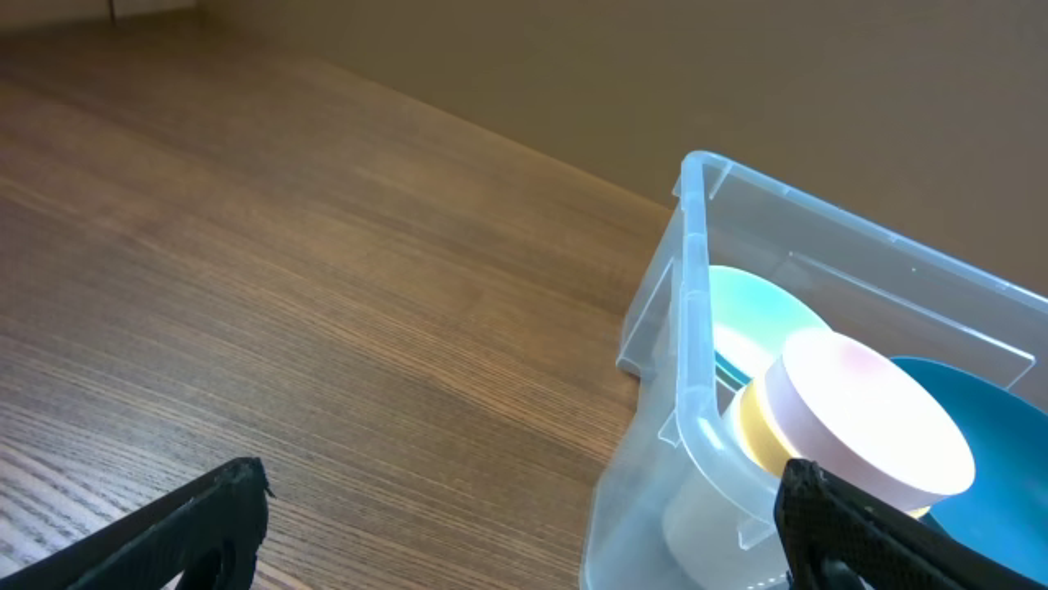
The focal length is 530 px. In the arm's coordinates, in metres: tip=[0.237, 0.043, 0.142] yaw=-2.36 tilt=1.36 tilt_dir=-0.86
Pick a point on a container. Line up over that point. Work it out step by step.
Container: at (682, 526)
Where the gripper would land: below the picture
Gap right in the picture: about 0.077 m
Gap up in the picture: about 0.036 m
Picture right, in the arm's axes = (cos(yaw), sin(yaw)) = (cos(-2.36), sin(-2.36)) = (-0.710, -0.704)
Picture up, in the arm's axes = (-sin(yaw), cos(yaw)) = (0.704, -0.710)
Move = gap right * picture right + gap up * picture up = 0.077 * (-0.710, -0.704) + 0.036 * (0.704, -0.710) = (-0.029, -0.080) m
Goal = tip + move = (0.237, 0.043) + (-0.029, -0.080) = (0.208, -0.037) m
Length of the move = sqrt((-0.029)^2 + (-0.080)^2) = 0.085 m
Lined up already (within 0.02 m)? 0.085 >= 0.02, so no
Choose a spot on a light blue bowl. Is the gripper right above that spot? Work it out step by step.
Light blue bowl: at (994, 517)
Where the gripper would land: below the picture
Gap right in the picture: about 0.358 m
Gap up in the picture: about 0.121 m
Picture right, in the arm's axes = (cos(yaw), sin(yaw)) = (cos(-2.36), sin(-2.36)) = (-0.710, -0.704)
Picture up, in the arm's axes = (-sin(yaw), cos(yaw)) = (0.704, -0.710)
Move = gap right * picture right + gap up * picture up = 0.358 * (-0.710, -0.704) + 0.121 * (0.704, -0.710) = (-0.169, -0.338) m
Goal = tip + move = (0.237, 0.043) + (-0.169, -0.338) = (0.068, -0.295) m
Length of the move = sqrt((-0.169)^2 + (-0.338)^2) = 0.378 m
Lined up (within 0.02 m)? 0.378 >= 0.02, so no
